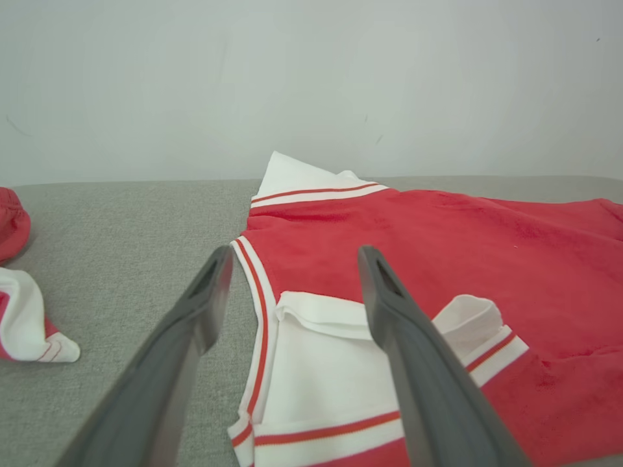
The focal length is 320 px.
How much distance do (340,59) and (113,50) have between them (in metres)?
0.320

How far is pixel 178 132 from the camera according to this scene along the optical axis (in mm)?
472

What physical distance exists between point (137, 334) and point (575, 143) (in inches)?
32.84

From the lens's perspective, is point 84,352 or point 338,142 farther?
point 338,142

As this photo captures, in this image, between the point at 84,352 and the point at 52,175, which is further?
the point at 52,175

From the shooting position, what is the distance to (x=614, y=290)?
0.845 feet

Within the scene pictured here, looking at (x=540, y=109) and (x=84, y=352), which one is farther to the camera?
(x=540, y=109)

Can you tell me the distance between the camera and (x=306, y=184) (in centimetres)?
30.8

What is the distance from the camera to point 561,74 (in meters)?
0.570

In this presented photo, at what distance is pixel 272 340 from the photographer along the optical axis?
0.187m

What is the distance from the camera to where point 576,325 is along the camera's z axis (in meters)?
0.224

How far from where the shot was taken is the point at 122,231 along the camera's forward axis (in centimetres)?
26.4

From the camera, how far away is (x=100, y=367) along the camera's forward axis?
0.165 meters

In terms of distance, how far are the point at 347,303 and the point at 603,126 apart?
773 millimetres

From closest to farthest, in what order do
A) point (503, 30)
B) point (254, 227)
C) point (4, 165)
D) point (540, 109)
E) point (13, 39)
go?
1. point (254, 227)
2. point (13, 39)
3. point (4, 165)
4. point (503, 30)
5. point (540, 109)

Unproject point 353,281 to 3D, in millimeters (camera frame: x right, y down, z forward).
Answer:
(29, 34, 226)

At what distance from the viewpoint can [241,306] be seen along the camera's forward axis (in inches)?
8.23

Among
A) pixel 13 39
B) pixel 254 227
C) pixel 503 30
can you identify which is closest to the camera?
pixel 254 227

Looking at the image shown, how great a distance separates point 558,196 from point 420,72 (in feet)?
0.900

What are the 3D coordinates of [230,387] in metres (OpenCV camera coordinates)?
(-0.043, 0.082, 0.167)

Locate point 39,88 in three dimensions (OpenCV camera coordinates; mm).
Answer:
(-375, -201, 395)

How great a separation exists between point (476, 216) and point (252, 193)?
0.229 metres

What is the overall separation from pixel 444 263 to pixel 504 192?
258mm
